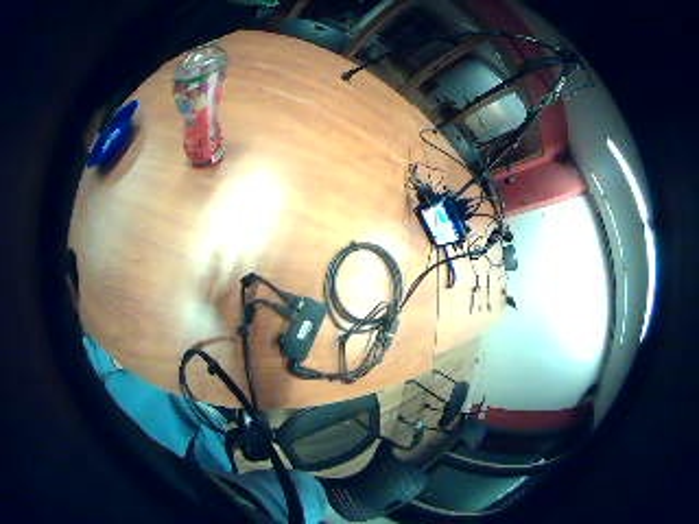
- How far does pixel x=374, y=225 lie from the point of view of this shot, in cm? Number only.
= 34.9
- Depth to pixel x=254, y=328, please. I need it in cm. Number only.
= 21.2
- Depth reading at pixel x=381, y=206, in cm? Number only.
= 36.7
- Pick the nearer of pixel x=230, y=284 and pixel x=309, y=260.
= pixel x=230, y=284
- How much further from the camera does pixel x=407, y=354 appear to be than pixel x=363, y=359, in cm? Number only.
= 4.9
